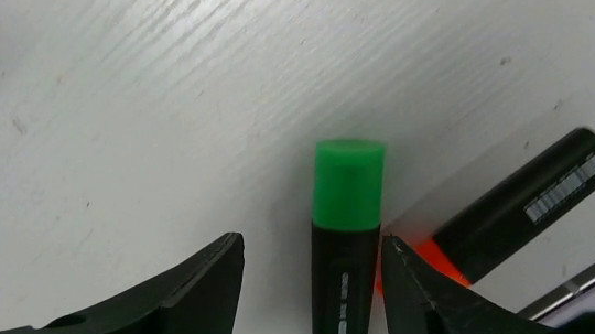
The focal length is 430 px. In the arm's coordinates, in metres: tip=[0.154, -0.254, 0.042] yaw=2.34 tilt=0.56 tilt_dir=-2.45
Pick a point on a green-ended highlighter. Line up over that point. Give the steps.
Green-ended highlighter: pixel (347, 164)
Going straight down, the gripper lands at: (309, 221)
Error right in the image ≈ 0.014 m
Error up in the image ≈ 0.024 m
Image right, in the arm's axes = (cos(yaw), sin(yaw)) = (cos(2.34), sin(2.34)) = (-0.696, 0.718)
Image up, in the arm's axes = (-sin(yaw), cos(yaw)) = (-0.718, -0.696)
Move = error right · image right + error up · image up = 0.014 · (-0.696, 0.718) + 0.024 · (-0.718, -0.696) = (-0.027, -0.007) m
Goal = tip + move = (0.154, -0.254) + (-0.027, -0.007) = (0.127, -0.261) m
Distance to move = √((-0.027)² + (-0.007)²) = 0.028 m
Lined up before moving (within 0.02 m)? 0.028 ≥ 0.02, so no
